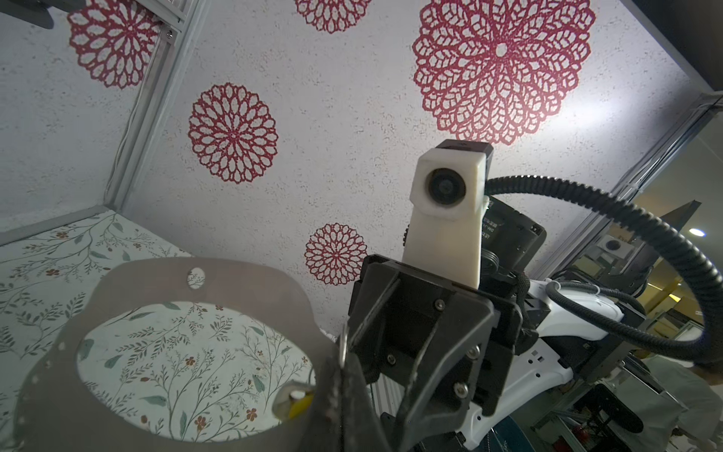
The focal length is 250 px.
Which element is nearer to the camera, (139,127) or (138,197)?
(139,127)

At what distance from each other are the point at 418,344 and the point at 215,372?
396 mm

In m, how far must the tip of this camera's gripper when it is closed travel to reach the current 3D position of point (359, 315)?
0.044

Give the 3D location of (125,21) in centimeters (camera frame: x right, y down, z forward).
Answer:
(-37.0, -33.0, 43.8)

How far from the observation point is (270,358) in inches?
19.92

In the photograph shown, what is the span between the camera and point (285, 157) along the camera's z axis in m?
0.617

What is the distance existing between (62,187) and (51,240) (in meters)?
0.115

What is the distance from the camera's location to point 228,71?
0.564 metres

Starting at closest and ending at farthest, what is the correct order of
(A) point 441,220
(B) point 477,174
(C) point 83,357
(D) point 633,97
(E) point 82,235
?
(B) point 477,174, (A) point 441,220, (C) point 83,357, (E) point 82,235, (D) point 633,97

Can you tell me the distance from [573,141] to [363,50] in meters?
0.541

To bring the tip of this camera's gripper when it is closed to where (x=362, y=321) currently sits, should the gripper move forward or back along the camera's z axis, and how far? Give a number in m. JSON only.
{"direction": "forward", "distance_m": 0.039}

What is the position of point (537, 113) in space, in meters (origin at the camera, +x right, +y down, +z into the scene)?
(0.462, -0.240, 0.589)

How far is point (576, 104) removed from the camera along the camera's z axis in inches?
22.91

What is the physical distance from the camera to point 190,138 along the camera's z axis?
602mm

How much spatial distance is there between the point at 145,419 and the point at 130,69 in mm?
569

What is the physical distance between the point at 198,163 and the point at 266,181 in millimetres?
165

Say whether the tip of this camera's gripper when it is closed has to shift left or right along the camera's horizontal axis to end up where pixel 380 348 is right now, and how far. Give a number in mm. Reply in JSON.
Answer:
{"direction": "right", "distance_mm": 27}

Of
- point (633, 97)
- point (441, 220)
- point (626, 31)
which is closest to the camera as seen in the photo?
point (441, 220)

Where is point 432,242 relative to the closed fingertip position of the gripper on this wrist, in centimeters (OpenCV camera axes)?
(6.2, -3.9, 7.2)

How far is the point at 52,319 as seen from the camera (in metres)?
0.349

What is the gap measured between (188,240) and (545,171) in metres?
0.928

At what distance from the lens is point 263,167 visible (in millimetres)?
624

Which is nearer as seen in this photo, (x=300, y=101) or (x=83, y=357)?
(x=83, y=357)

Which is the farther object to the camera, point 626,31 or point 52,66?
point 626,31

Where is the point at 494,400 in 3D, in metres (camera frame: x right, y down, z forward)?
(0.093, 0.099, 0.151)

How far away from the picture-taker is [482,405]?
0.154 m

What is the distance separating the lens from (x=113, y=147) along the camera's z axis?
558 millimetres
